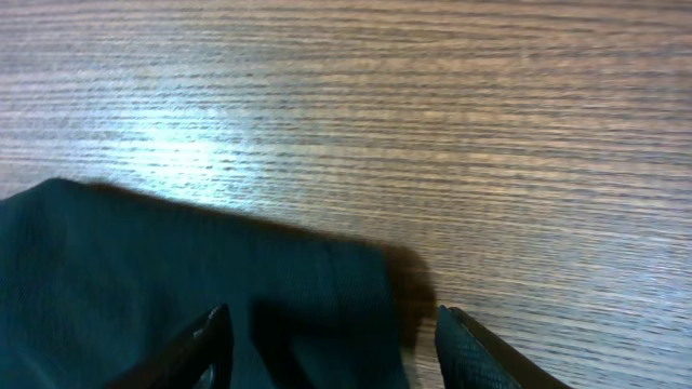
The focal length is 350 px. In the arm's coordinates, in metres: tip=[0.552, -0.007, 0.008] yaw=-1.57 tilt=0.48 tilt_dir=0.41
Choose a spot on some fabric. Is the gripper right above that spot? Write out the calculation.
Fabric: pixel (121, 264)
Where the gripper would land: (348, 310)
Error right in the picture: about -0.081 m
Error up in the picture: about 0.010 m
Picture right, in the arm's axes = (cos(yaw), sin(yaw)) = (cos(-1.57), sin(-1.57)) = (0.001, -1.000)
Picture up, in the arm's axes = (-sin(yaw), cos(yaw)) = (1.000, 0.001)
Move = error right * picture right + error up * picture up = -0.081 * (0.001, -1.000) + 0.010 * (1.000, 0.001) = (0.010, 0.081) m
Goal = tip + move = (0.552, -0.007) + (0.010, 0.081) = (0.562, 0.074) m
Length of the move = sqrt(0.010^2 + 0.081^2) = 0.082 m
Lined up (within 0.02 m)? 0.082 >= 0.02, so no
